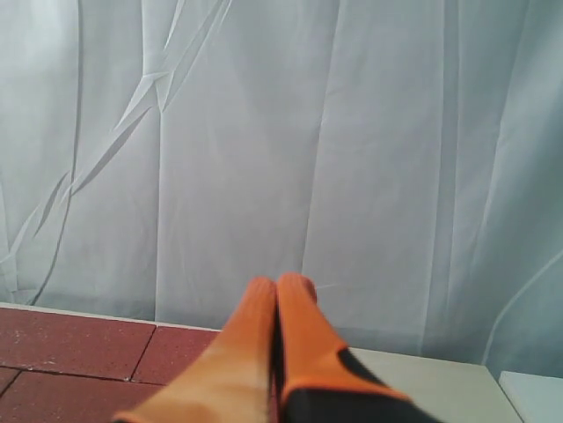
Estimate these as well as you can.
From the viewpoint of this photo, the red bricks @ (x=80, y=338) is 588 mm away.
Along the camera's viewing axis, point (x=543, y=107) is 654 mm out.
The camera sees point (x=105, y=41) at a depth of 641 mm.
